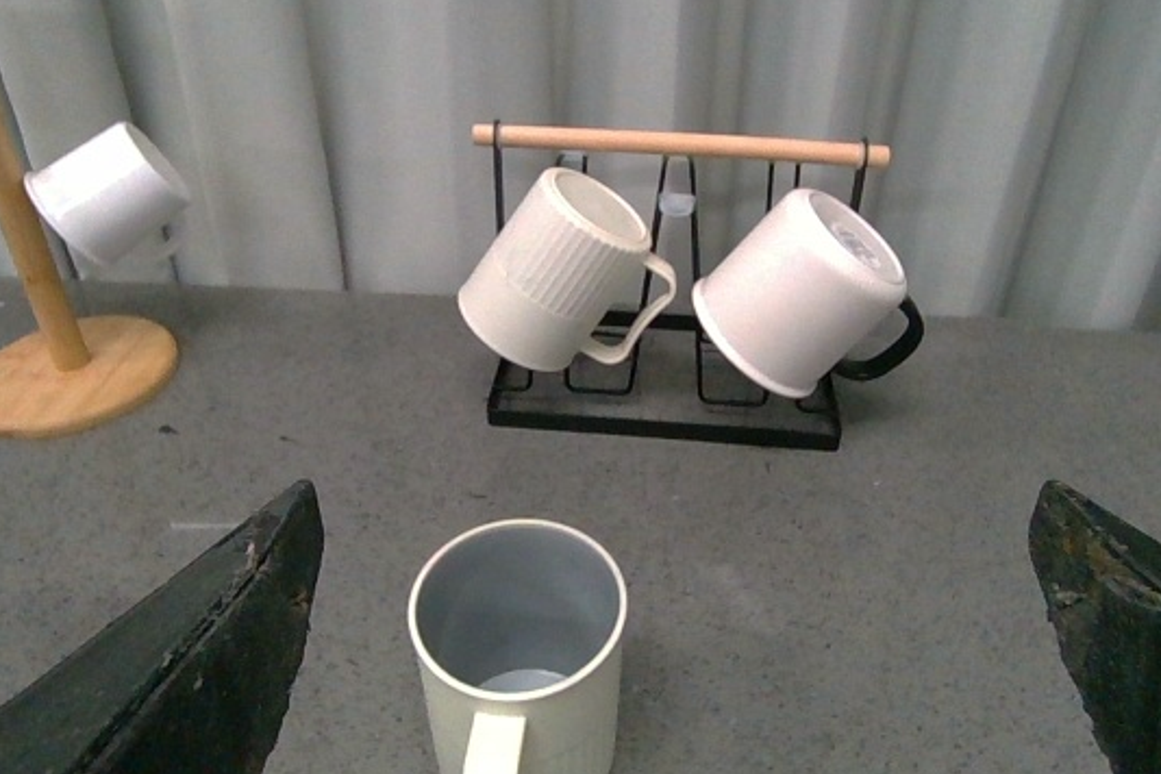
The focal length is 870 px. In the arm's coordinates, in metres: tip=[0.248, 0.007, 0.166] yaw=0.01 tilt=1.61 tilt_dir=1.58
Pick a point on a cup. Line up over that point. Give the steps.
Cup: pixel (516, 609)
Spot straight below the gripper: below the image
Error right in the image: about -0.043 m
Error up in the image: about 0.197 m
Image right, in the arm's axes = (cos(yaw), sin(yaw)) = (cos(0.01), sin(0.01)) = (1.000, 0.010)
Image up, in the arm's axes = (-sin(yaw), cos(yaw)) = (-0.010, 1.000)
Move = error right * image right + error up * image up = -0.043 * (1.000, 0.010) + 0.197 * (-0.010, 1.000) = (-0.045, 0.197) m
New position = tip + move = (0.248, 0.007) + (-0.045, 0.197) = (0.203, 0.204) m
Length of the move = sqrt((-0.045)^2 + 0.197^2) = 0.202 m
Lined up before the move (within 0.02 m)? 0.202 >= 0.02, so no
